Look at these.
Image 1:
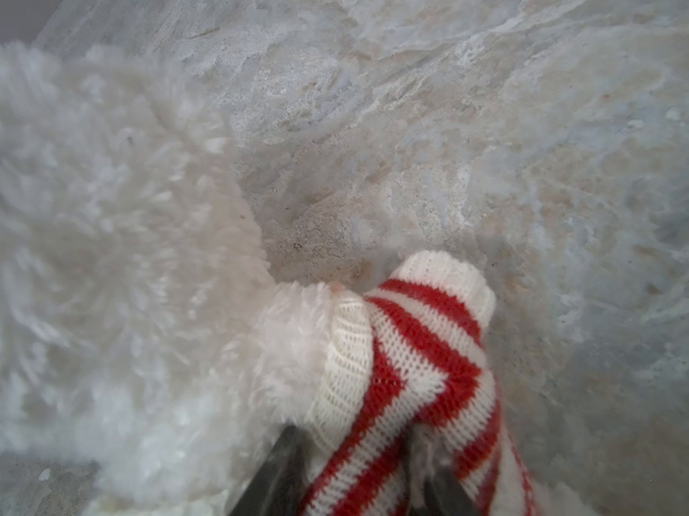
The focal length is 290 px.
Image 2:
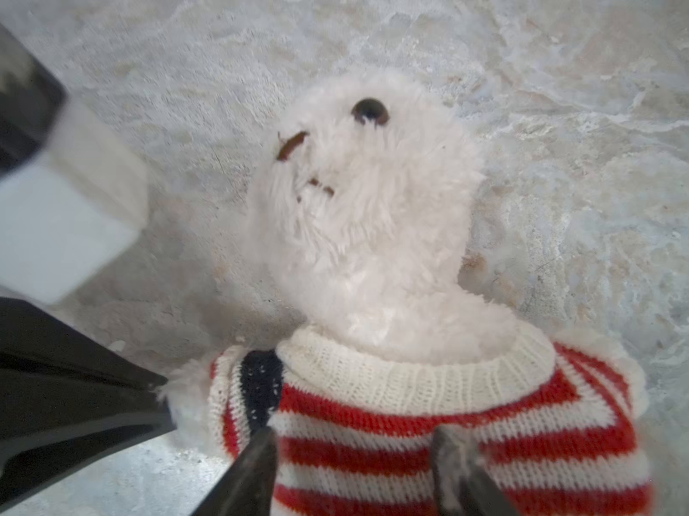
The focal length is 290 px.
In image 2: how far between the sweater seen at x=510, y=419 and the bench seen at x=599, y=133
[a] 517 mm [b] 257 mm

[b] 257 mm

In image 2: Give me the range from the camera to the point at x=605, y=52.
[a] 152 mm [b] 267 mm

[b] 267 mm

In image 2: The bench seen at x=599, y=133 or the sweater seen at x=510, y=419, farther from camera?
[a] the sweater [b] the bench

[b] the bench

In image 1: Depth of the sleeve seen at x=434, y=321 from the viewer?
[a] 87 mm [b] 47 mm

[a] 87 mm

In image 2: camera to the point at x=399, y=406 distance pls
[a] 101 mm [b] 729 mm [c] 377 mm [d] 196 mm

[a] 101 mm

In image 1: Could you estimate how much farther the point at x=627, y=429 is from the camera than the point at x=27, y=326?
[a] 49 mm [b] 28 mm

[a] 49 mm

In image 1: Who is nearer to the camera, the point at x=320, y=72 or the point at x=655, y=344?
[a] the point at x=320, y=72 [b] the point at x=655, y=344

[b] the point at x=655, y=344

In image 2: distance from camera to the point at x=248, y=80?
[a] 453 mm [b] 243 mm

[b] 243 mm

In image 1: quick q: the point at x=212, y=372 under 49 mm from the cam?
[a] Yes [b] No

[b] No

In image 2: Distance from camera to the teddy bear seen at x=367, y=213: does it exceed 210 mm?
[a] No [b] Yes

[a] No

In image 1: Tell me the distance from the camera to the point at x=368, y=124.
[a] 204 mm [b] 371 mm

[a] 204 mm

